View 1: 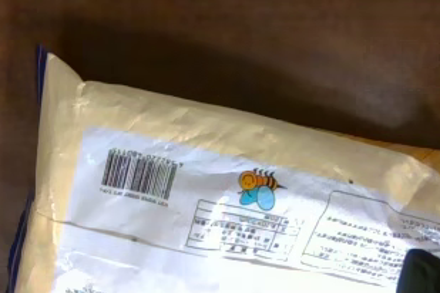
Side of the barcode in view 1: left.
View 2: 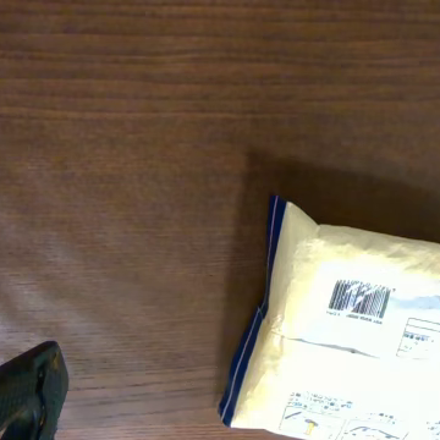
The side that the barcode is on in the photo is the right.
